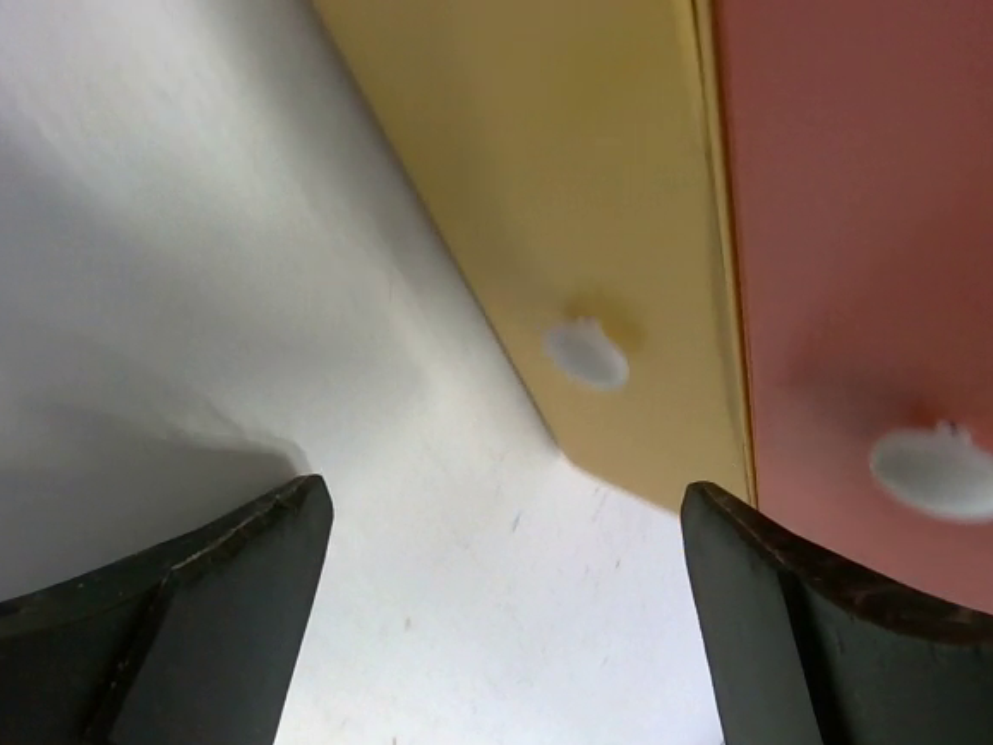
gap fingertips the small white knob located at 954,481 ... 85 mm
